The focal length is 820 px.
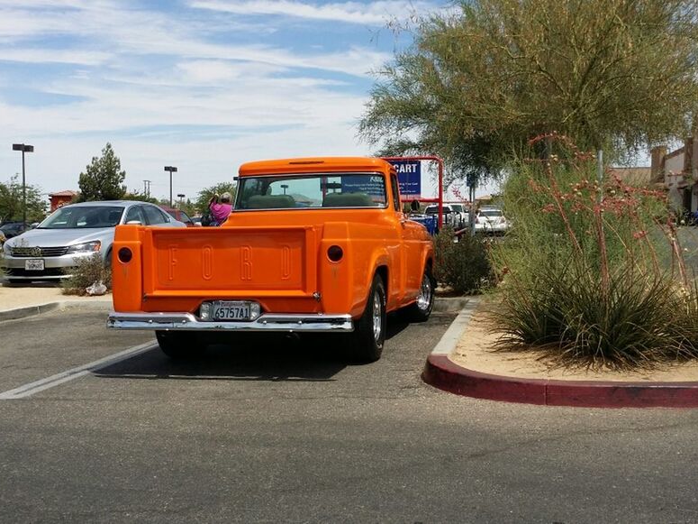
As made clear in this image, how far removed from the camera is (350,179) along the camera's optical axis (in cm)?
881

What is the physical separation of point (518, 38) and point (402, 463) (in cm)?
767

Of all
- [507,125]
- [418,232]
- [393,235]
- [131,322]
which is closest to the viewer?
[131,322]

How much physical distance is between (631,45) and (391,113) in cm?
968

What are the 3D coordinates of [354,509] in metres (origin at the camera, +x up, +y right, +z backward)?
(-1.14, 0.02, -3.78)

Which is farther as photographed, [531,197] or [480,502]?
[531,197]

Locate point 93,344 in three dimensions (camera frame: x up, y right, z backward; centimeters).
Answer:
(-88, -275, -878)

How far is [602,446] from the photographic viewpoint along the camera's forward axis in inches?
185

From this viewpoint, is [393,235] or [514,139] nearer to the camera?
[393,235]

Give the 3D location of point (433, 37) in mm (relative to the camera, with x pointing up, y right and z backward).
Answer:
(3658, 1381, -13313)

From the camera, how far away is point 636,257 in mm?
7602

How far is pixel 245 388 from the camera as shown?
254 inches

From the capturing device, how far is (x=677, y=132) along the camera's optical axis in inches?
486

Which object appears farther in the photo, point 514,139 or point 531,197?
point 514,139

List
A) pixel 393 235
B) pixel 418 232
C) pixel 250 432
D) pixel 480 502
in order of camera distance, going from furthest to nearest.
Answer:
1. pixel 418 232
2. pixel 393 235
3. pixel 250 432
4. pixel 480 502

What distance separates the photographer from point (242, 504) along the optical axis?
3.85 meters

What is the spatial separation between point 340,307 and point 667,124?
7329 millimetres

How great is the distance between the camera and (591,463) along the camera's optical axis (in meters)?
4.41

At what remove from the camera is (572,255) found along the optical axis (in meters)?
7.88

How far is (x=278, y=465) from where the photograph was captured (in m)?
4.43

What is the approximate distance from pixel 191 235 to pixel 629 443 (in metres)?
3.76

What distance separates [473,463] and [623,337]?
2356mm

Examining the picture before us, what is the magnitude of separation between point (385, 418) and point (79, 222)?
1143 centimetres
